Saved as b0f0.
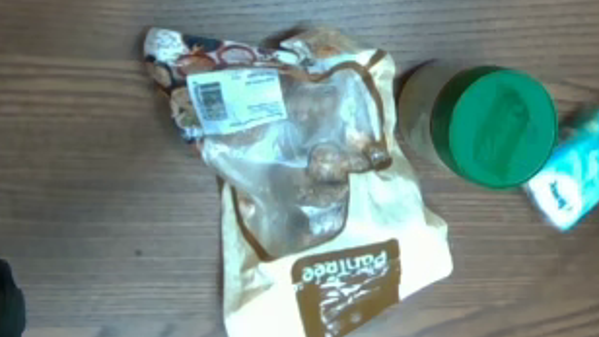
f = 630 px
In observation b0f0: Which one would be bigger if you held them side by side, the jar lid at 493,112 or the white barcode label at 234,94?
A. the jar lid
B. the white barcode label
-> A
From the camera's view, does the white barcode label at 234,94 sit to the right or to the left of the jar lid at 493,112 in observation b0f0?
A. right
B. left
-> B
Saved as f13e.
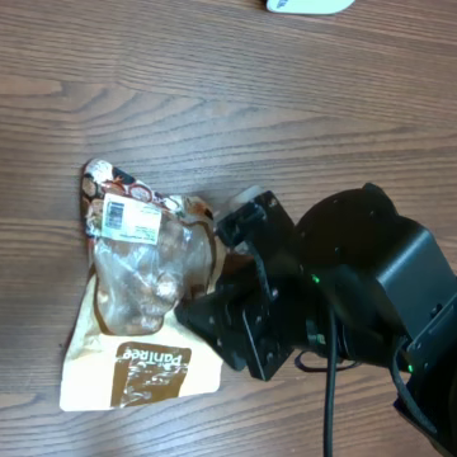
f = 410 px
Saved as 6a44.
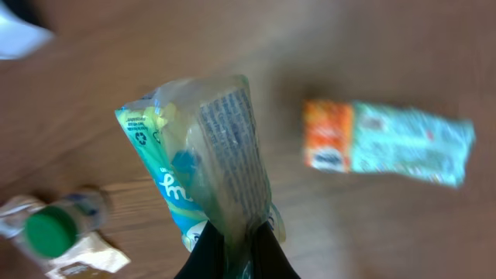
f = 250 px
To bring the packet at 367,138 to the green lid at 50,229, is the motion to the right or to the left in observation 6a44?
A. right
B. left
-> B
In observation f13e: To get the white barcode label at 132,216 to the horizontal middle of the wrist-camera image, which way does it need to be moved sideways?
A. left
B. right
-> B
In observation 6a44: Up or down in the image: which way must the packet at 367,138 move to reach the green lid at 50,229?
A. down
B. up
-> A
